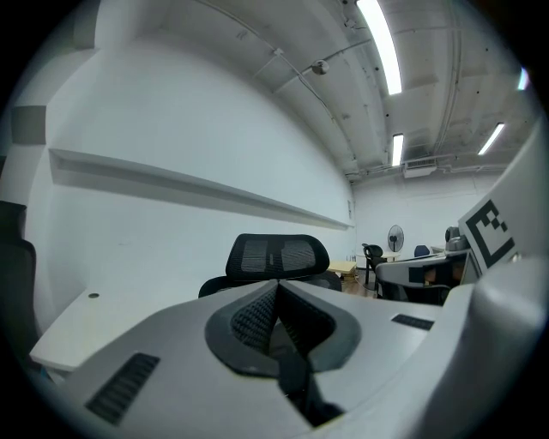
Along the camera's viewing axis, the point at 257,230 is 112.9 centimetres out.
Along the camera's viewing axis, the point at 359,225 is 376.3 centimetres out.
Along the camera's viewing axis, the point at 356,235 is 380.6 centimetres out.
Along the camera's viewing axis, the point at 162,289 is 54.5 centimetres out.
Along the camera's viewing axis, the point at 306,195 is 158.6 centimetres out.
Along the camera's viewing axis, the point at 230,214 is 94.5 centimetres out.
